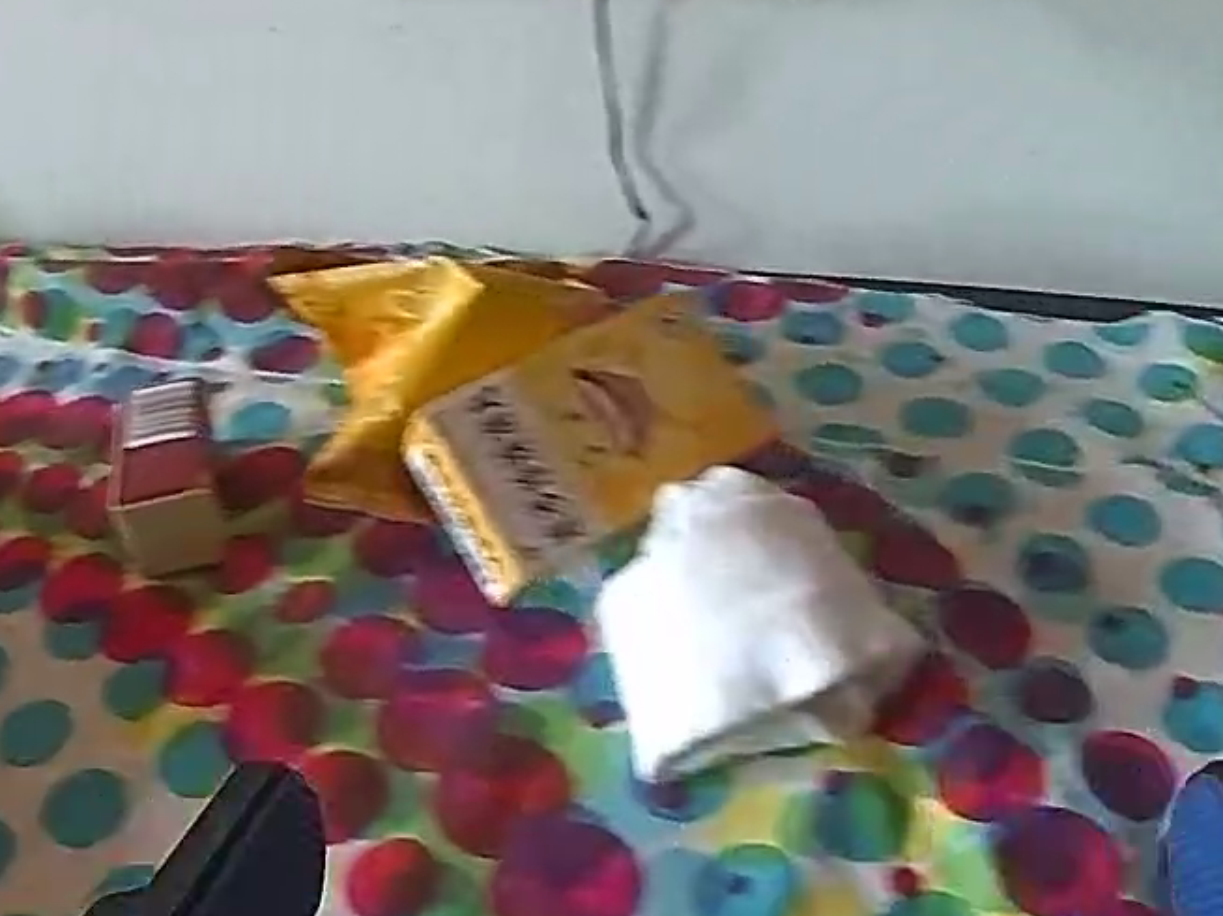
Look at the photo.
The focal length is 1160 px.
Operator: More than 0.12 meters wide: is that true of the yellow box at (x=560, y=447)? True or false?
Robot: False
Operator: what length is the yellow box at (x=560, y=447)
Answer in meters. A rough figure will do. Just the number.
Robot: 0.09
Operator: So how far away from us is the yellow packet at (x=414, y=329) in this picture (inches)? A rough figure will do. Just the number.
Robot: 13
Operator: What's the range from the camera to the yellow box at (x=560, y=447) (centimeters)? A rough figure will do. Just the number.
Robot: 29
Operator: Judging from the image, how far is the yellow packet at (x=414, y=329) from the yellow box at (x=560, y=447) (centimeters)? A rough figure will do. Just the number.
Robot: 8
